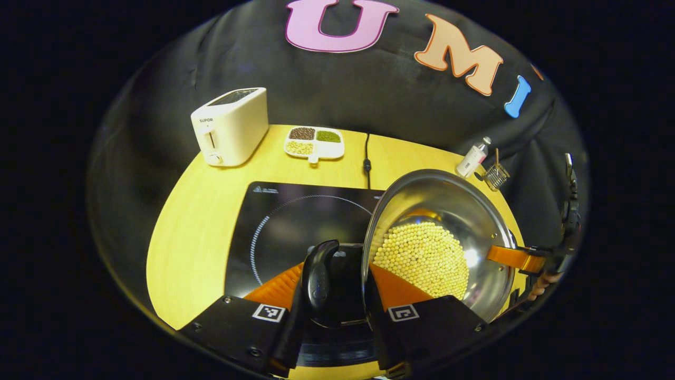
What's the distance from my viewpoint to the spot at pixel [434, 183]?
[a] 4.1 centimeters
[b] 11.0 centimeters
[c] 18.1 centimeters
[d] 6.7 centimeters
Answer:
c
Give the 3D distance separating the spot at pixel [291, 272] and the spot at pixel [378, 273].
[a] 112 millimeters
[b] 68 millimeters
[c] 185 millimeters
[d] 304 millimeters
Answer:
b
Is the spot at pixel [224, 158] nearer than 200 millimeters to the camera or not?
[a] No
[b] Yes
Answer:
a
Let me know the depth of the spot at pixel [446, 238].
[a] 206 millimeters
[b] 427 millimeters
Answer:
a
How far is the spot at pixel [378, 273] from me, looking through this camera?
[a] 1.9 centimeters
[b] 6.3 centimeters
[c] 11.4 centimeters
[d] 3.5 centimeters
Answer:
c
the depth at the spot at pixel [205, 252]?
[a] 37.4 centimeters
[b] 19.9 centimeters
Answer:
b
